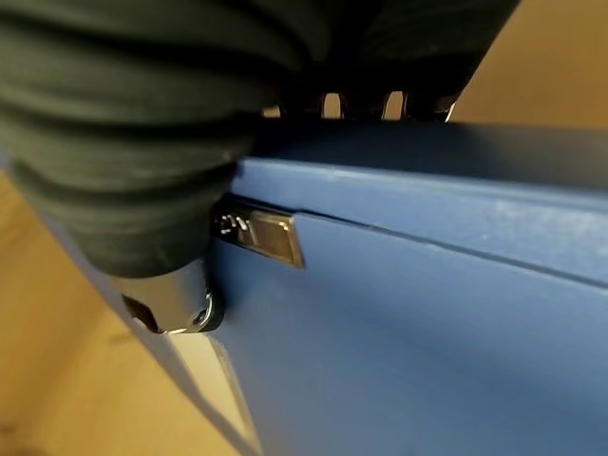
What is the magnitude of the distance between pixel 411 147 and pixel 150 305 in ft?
0.270

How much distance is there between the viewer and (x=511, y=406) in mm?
69

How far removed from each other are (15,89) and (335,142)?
0.194 ft

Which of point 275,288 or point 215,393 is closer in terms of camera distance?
point 275,288

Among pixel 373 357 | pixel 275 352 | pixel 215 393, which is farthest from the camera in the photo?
pixel 215 393

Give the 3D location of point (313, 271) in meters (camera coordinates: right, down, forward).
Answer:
(0.006, 0.007, 0.078)

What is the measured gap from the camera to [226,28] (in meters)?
0.050

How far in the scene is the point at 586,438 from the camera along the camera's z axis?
61 millimetres

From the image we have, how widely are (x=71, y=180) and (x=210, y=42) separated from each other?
3.8 cm

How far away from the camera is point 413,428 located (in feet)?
0.318

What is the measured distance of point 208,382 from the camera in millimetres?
177

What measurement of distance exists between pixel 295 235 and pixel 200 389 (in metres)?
0.161

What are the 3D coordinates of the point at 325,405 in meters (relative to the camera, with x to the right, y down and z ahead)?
(0.014, 0.065, 0.122)

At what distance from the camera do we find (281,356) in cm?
11.8

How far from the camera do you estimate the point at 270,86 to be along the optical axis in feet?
0.214

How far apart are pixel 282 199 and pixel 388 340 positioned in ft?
0.150

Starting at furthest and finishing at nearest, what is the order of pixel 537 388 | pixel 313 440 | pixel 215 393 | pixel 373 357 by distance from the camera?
1. pixel 215 393
2. pixel 313 440
3. pixel 373 357
4. pixel 537 388

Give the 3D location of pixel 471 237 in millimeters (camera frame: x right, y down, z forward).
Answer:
(31, -1, 53)

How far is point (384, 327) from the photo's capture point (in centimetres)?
7.7

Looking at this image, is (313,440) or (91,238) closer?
(91,238)

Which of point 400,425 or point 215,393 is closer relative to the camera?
point 400,425

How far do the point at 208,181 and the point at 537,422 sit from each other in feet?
0.300

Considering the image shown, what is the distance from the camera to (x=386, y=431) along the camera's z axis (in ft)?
0.356
